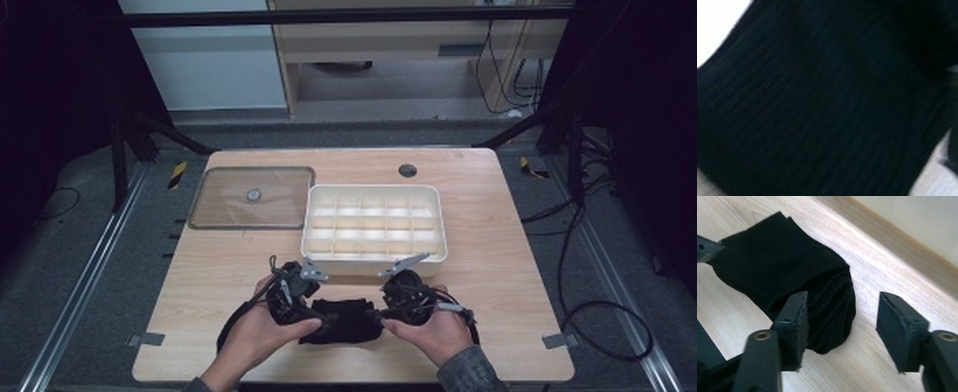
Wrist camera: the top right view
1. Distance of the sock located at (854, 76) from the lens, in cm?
16.3 centimetres.
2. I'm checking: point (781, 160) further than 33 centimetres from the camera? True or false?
False.
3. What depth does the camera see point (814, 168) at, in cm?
15.1 centimetres.
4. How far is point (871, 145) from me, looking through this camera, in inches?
6.1 inches.
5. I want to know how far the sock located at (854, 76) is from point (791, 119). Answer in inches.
1.1 inches.
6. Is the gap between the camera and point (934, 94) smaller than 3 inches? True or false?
False.
